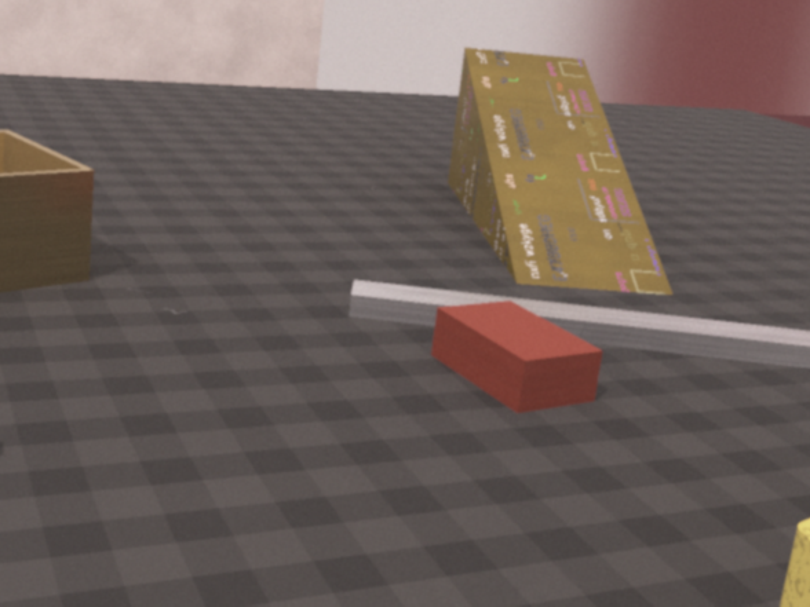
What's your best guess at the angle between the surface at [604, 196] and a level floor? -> Roughly 23°.
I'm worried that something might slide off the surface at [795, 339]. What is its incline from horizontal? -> Roughly 2°.
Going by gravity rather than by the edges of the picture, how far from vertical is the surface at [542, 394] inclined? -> Roughly 0°.
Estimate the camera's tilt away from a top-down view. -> Roughly 72°.
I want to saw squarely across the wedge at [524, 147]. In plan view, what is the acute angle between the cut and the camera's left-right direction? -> Roughly 9°.
